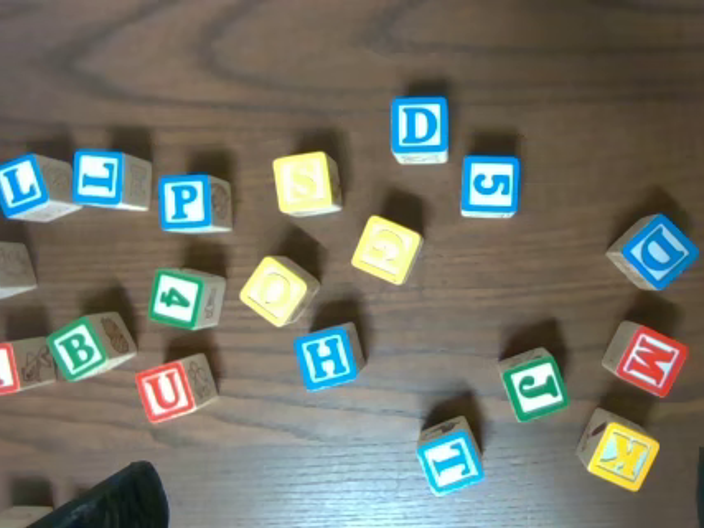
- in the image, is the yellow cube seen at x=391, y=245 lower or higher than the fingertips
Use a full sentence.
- The yellow cube seen at x=391, y=245 is higher in the image.
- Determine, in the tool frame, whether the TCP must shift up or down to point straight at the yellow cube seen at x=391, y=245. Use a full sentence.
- To aim directly at the yellow cube seen at x=391, y=245, the end effector must shift, in its own frame, down.
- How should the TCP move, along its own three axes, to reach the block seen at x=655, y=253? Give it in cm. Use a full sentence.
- The fingertips will meet the block seen at x=655, y=253 after a gripper-frame move of 12.4 cm to the right, 2.6 cm down and 19.5 cm forward.
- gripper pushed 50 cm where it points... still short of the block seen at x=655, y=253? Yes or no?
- No.
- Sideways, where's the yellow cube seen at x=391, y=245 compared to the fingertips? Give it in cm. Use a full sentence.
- The sideways correction needed to align the end effector with the yellow cube seen at x=391, y=245 is 1.5 cm to the left.
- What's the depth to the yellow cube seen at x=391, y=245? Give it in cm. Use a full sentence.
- The distance between the lens and the yellow cube seen at x=391, y=245 is 29.3 cm.
